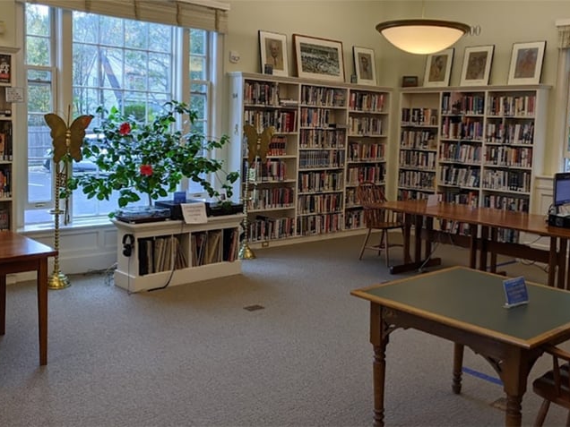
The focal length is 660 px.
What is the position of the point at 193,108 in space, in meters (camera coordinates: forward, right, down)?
(7.36, -1.02, -1.16)

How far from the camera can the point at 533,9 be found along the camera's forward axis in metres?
7.58

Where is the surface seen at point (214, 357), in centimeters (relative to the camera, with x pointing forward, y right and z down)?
(424, -45, 92)

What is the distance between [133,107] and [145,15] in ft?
3.06

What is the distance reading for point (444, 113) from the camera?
8292 millimetres

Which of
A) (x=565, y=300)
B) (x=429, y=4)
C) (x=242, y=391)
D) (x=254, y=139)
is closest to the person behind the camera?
(x=565, y=300)

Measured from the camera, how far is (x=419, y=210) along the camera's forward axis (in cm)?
644

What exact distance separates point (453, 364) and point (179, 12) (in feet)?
15.8

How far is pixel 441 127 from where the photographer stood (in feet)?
27.5

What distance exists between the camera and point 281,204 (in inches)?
314

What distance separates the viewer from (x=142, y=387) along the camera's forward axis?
377cm

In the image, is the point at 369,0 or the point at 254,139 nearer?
the point at 254,139

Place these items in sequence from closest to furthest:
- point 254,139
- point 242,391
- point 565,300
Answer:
point 565,300
point 242,391
point 254,139

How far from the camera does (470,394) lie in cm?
372

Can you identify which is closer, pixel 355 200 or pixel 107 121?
pixel 107 121

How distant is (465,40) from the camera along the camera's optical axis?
327 inches

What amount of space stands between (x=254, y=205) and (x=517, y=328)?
5.26 metres

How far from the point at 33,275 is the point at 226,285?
5.82 ft

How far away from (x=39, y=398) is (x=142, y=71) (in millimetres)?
4170

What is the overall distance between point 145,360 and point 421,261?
373 cm

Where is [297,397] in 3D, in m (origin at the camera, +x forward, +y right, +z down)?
(3.66, 0.07, 1.02)

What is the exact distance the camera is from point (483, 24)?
8.08 meters
